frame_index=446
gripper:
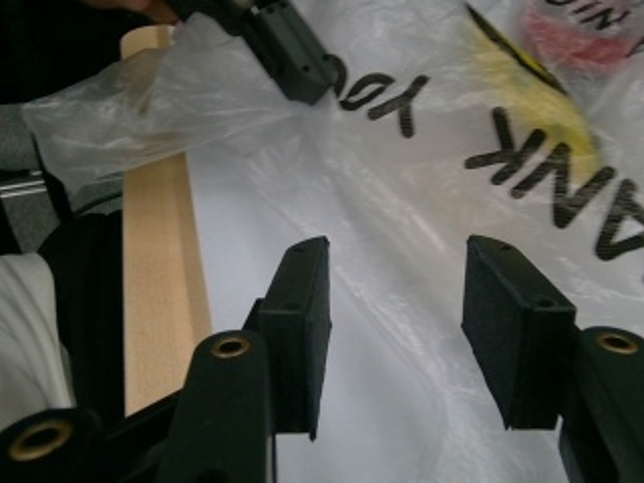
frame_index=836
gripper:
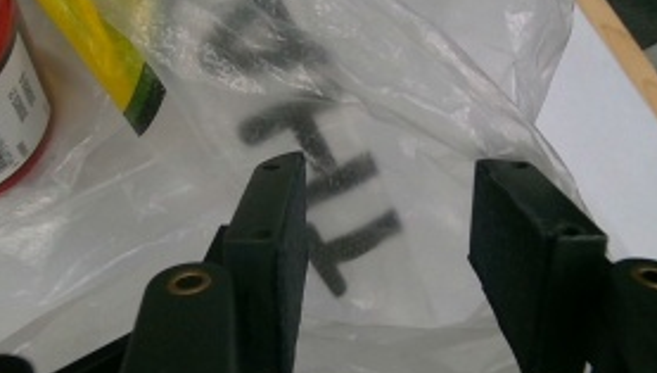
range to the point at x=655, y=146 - 26.0 cm.
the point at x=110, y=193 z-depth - 16.9 cm.
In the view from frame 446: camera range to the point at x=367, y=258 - 20.8 cm.
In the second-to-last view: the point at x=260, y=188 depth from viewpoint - 23.7 cm.
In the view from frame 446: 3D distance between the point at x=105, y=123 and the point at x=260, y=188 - 9.9 cm.
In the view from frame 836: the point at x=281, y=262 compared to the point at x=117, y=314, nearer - The point at x=281, y=262.
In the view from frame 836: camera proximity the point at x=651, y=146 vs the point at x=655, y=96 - The point at x=651, y=146.
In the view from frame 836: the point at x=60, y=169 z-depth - 16.7 cm.
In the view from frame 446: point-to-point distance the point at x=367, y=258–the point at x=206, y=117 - 12.4 cm.
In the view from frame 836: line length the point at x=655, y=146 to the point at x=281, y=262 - 25.9 cm.
